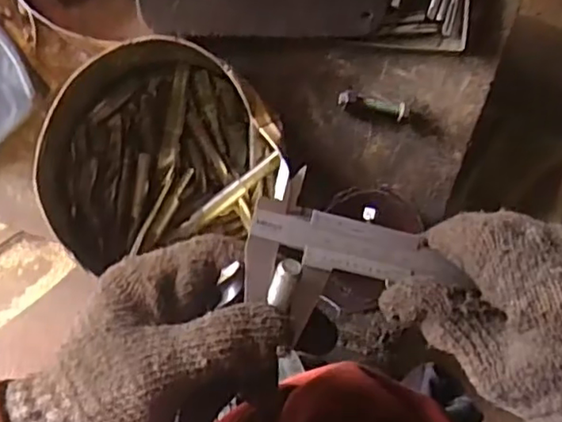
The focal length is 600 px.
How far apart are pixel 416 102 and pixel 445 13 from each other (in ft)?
0.266

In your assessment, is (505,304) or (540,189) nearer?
(505,304)

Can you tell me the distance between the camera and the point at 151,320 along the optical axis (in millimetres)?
290

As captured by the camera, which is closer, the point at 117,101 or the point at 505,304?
the point at 505,304

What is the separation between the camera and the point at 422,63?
53.2 cm

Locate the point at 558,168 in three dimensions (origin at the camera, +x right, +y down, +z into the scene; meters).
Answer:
(0.535, -0.082, 1.154)

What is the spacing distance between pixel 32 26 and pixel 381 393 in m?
0.400

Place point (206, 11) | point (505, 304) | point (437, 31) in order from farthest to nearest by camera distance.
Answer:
point (437, 31) > point (206, 11) > point (505, 304)

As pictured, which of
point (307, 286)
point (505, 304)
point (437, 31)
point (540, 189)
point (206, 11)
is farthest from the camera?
point (540, 189)

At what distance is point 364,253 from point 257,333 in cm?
6.6

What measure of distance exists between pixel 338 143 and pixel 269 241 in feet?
0.850

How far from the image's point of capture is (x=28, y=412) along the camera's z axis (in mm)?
267

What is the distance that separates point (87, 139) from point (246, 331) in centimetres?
29.7

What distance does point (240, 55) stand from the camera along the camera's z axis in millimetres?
525

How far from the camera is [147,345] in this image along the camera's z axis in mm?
271

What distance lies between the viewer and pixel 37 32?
0.502 meters

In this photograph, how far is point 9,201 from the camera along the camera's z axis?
519 millimetres

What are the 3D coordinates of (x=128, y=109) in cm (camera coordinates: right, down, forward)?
(-12.7, -8.4, 50.1)

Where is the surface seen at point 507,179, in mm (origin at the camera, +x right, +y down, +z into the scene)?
(468, -65, 1236)

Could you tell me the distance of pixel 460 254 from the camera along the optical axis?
273 mm

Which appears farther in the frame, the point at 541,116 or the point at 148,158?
the point at 541,116

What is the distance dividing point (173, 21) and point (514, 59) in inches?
36.84

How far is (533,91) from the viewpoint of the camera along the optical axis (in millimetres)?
1189
